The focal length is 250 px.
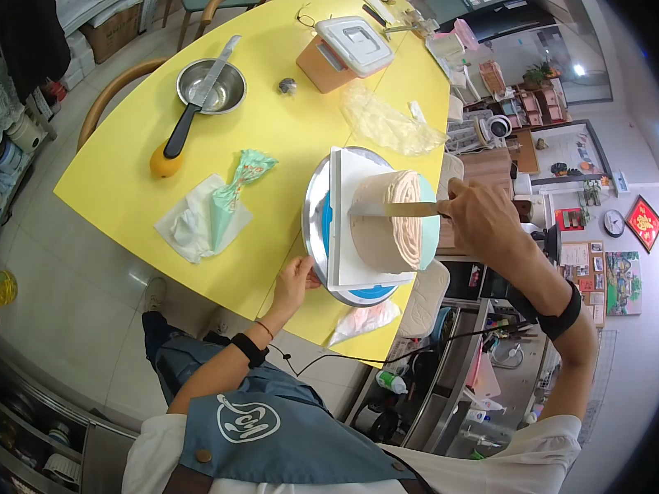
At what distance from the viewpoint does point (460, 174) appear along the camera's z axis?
1137mm

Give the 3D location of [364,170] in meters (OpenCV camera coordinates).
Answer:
(0.075, -0.160, 0.511)

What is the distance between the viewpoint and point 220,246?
44.5 cm

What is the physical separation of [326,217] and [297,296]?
0.504ft

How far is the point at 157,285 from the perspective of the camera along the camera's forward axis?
34.69 inches

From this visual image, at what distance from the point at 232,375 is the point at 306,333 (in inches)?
11.78

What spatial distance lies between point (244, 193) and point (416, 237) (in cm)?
35.2

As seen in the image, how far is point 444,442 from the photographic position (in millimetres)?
1256

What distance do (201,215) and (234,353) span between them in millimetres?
254

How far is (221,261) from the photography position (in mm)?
451

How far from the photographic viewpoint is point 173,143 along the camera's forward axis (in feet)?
1.115

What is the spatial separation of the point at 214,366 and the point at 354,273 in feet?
0.966

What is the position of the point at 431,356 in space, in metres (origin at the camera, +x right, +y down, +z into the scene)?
(0.705, 0.735, 1.507)

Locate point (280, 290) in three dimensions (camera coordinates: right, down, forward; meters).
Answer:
(-0.078, 0.070, 0.401)

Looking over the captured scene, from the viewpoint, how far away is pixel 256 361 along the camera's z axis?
333 mm

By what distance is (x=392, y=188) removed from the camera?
421 mm

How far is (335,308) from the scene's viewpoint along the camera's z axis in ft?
2.047
